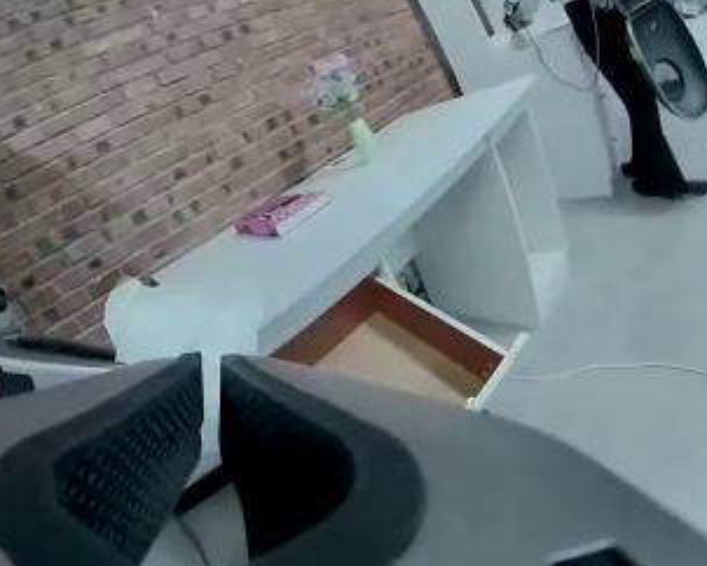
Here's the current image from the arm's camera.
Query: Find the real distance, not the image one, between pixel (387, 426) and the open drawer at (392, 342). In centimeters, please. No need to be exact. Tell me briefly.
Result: Just about 74 cm.
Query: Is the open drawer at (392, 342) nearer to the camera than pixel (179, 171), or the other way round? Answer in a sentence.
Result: That would be the open drawer at (392, 342).
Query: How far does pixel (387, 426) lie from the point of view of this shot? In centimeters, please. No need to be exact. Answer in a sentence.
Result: I'd say 9 cm.
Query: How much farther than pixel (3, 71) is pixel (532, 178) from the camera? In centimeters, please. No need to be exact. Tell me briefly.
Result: Roughly 79 cm farther from the camera.
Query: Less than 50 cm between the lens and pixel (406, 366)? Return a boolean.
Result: false
